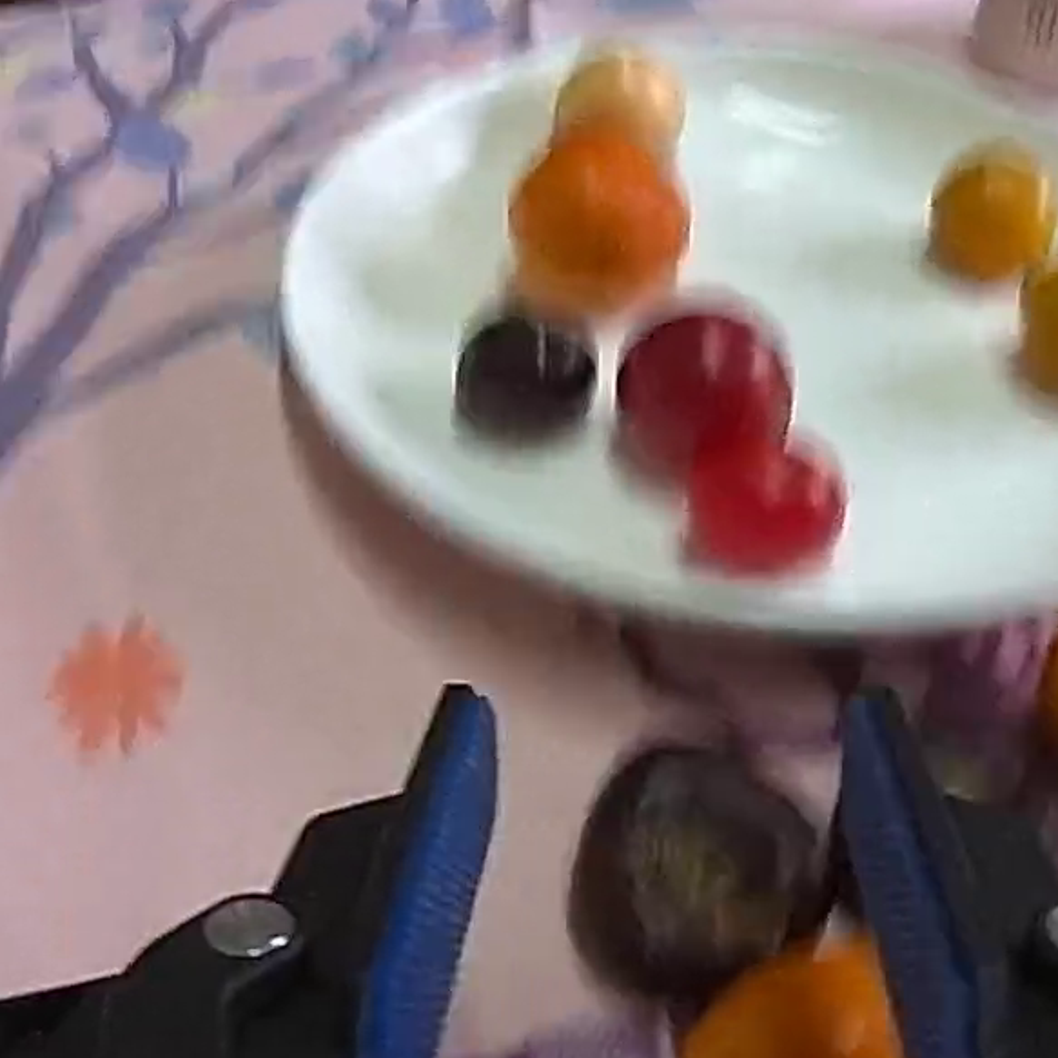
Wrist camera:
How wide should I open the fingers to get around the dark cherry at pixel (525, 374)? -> 1.2 in
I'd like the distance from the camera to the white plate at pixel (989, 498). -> 10.0 in
